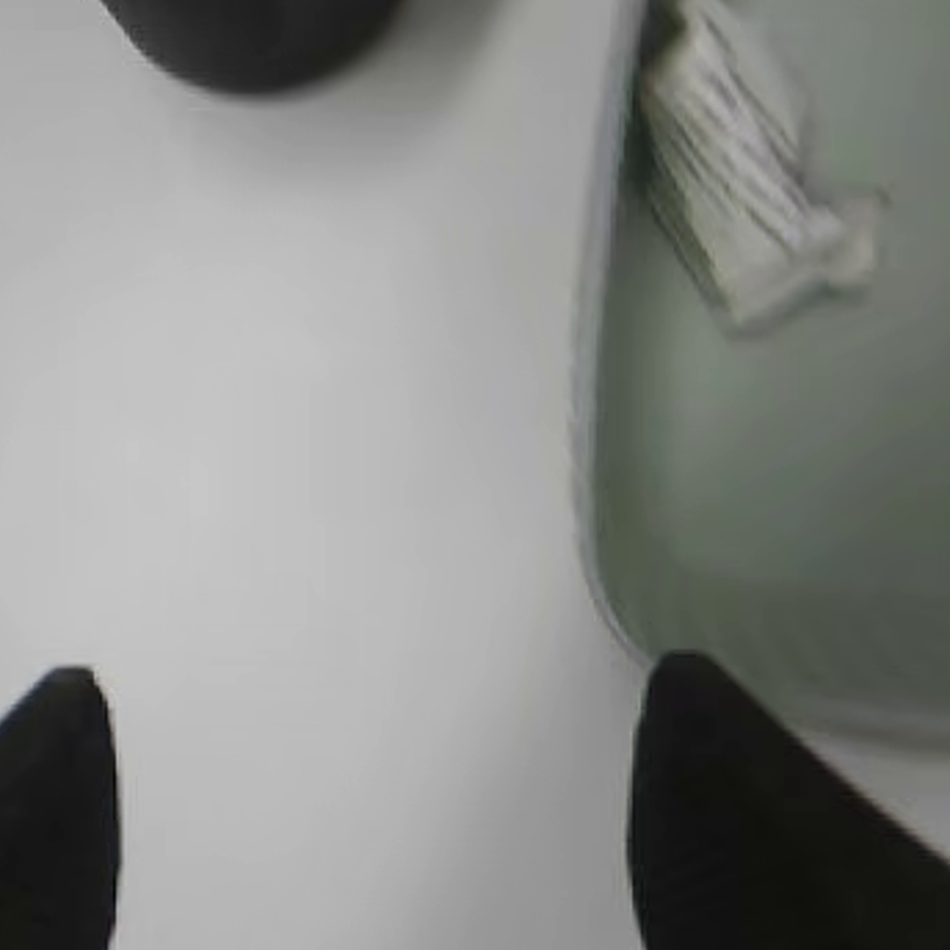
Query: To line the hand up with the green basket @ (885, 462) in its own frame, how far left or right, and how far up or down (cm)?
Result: right 12.1 / down 5.3
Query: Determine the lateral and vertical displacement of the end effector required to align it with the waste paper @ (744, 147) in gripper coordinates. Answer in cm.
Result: right 7.8 / up 2.0
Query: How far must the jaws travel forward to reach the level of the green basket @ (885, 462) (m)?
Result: 0.187
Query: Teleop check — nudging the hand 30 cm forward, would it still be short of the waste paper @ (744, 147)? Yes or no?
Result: No.
